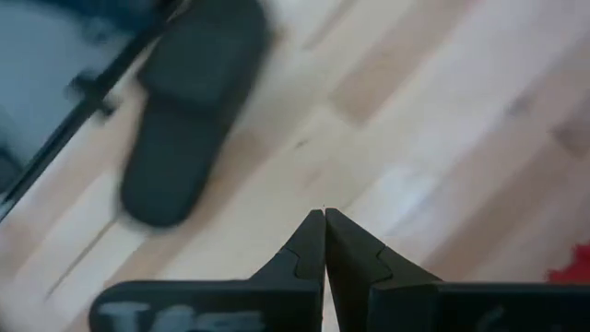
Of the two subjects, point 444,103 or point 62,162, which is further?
point 62,162

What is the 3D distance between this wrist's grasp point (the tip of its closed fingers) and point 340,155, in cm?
19.1

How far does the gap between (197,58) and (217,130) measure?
6.3cm

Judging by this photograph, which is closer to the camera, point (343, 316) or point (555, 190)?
point (343, 316)

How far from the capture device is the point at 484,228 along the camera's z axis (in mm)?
278

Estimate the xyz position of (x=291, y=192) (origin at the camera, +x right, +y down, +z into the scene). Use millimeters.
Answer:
(-5, 23, 299)

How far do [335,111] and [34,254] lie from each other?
0.36 meters

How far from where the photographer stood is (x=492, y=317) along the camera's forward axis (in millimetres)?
37

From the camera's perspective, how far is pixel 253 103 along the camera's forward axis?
30.5 cm

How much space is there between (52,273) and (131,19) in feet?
0.95

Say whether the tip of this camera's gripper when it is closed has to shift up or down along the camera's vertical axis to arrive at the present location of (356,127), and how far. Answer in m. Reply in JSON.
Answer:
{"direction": "up", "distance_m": 0.059}

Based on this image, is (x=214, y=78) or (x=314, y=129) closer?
(x=214, y=78)

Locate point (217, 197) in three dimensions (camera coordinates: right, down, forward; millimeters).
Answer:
(-81, 30, 306)

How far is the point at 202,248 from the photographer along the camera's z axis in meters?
0.31

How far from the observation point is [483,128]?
281 mm

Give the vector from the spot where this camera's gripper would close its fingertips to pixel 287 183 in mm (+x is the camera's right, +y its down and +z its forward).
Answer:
(-20, -4, 190)

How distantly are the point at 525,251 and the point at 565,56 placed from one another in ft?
0.60

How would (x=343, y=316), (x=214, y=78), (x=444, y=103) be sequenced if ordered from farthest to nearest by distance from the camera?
(x=444, y=103) → (x=214, y=78) → (x=343, y=316)

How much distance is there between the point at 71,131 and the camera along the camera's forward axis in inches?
12.84

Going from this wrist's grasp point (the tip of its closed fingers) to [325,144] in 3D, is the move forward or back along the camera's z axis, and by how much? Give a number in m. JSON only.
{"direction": "forward", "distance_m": 0.188}

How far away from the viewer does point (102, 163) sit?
0.32 m

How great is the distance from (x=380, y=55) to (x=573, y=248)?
250mm

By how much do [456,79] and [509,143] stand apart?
7.7cm

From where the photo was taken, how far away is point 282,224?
0.980ft

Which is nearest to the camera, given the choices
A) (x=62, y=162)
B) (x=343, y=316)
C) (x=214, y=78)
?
(x=343, y=316)

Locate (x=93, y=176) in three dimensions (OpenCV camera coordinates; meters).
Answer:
(-0.219, 0.009, 0.322)

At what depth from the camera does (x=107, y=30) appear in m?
0.33
